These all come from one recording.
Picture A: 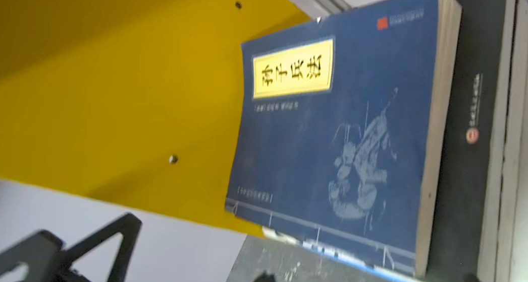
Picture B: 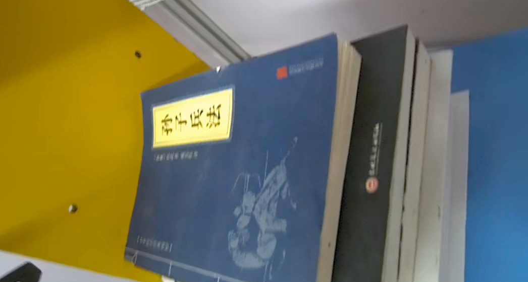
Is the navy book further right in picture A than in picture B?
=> yes
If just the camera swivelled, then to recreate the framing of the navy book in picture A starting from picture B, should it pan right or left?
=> left
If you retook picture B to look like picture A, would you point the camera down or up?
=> down
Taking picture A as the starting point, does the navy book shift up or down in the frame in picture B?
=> down
